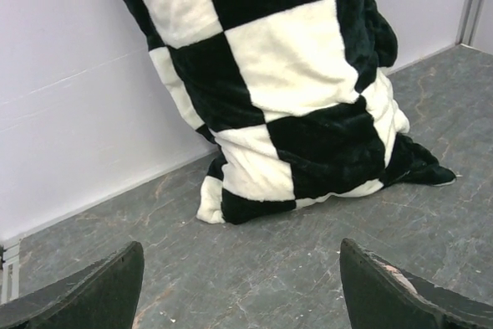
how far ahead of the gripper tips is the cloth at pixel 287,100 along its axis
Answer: 34.5 cm
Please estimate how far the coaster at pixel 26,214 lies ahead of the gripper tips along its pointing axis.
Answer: can't see any coaster
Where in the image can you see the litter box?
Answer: can't see any litter box
